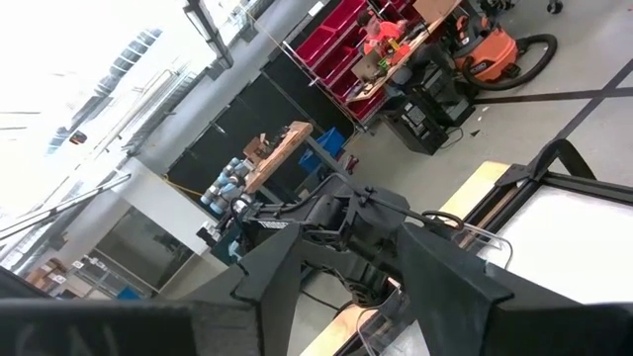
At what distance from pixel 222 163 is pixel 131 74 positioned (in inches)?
58.40

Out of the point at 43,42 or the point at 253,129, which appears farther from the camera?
the point at 253,129

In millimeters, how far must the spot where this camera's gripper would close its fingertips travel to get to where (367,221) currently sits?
305

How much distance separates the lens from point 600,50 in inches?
82.33

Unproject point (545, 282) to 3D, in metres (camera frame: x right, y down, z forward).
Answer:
(0.338, 0.152, 0.468)

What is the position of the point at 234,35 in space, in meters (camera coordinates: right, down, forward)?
(-1.119, -1.956, 4.298)

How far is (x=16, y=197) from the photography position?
11.654ft

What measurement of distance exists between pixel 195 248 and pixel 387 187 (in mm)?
3042

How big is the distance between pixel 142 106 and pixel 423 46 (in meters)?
3.439

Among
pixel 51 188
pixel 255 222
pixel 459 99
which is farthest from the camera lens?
pixel 51 188

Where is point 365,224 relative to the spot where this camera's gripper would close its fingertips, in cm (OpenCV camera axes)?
(5.1, 4.0, 30.5)

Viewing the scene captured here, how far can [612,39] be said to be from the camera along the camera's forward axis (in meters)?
2.085

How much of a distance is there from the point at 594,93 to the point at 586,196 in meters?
1.889

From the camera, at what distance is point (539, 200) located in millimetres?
576

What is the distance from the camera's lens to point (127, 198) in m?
4.452

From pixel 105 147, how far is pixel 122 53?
4.432 ft

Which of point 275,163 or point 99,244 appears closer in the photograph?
point 275,163

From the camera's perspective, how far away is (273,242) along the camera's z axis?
0.086 m

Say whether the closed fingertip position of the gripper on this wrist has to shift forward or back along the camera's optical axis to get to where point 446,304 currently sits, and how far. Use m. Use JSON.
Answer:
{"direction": "back", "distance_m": 0.035}

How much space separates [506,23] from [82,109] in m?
4.842

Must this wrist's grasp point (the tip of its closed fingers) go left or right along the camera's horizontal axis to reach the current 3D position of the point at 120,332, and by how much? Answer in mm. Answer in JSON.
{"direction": "left", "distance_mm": 33}

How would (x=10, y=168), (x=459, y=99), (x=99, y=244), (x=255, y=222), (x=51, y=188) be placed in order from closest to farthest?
(x=255, y=222)
(x=459, y=99)
(x=10, y=168)
(x=51, y=188)
(x=99, y=244)

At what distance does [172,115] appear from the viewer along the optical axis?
14.450 ft

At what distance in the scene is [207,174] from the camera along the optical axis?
4355 mm

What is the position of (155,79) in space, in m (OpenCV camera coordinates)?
(-2.045, -1.265, 4.008)

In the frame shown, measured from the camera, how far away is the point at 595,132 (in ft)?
5.492
